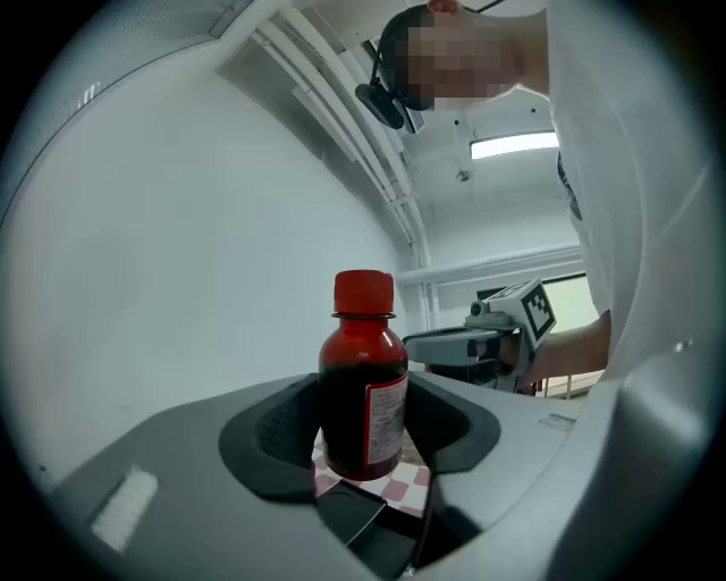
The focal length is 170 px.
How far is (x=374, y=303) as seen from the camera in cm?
9.4

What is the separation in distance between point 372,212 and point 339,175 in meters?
0.633

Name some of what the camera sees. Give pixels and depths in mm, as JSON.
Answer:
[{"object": "small bottle", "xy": [363, 392], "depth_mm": 83}]

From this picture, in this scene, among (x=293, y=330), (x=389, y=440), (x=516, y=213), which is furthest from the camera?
(x=516, y=213)

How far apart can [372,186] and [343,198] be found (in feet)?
2.872

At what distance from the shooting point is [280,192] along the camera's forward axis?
2.641 ft

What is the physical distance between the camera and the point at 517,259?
1881mm

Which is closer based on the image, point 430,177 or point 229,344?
point 229,344

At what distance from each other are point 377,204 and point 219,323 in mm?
2081

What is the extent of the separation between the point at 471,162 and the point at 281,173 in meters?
2.428

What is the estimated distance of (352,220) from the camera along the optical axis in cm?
145.3

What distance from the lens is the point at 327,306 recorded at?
106.2cm

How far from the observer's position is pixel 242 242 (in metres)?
0.617

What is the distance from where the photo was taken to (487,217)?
2559 millimetres

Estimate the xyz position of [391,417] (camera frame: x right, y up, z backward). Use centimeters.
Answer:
(1.7, -7.5, -8.6)

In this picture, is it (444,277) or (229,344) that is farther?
(444,277)

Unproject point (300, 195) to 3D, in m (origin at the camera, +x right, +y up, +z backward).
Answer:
(-0.383, 0.569, -0.927)

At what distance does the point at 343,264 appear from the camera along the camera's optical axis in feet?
4.139
